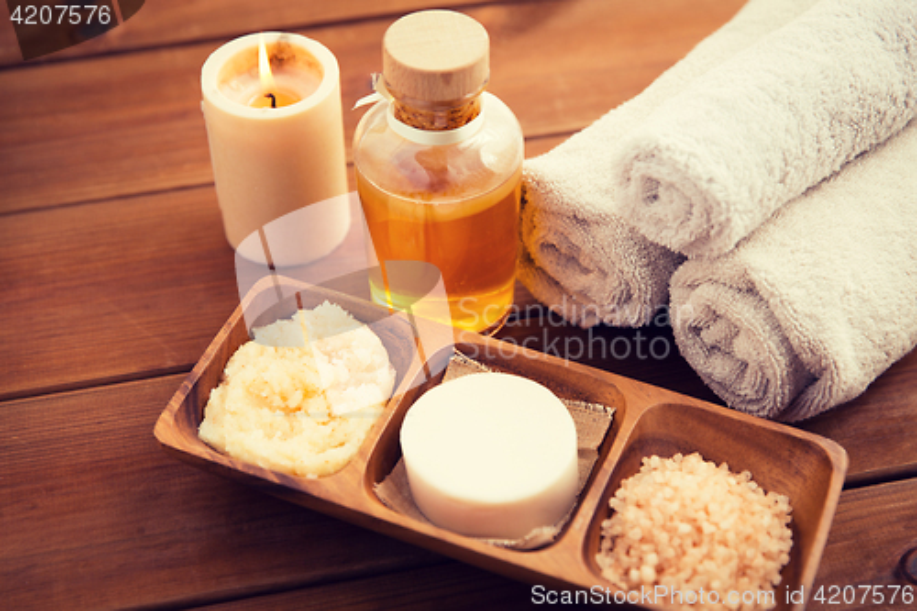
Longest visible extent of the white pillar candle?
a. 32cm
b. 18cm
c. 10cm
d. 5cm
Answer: c.
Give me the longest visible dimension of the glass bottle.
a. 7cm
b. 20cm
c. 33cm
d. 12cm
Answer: d.
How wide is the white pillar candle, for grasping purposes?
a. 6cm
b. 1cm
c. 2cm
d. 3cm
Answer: a.
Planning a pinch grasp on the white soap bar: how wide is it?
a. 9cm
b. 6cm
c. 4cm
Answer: b.
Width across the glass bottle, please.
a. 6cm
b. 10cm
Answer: a.
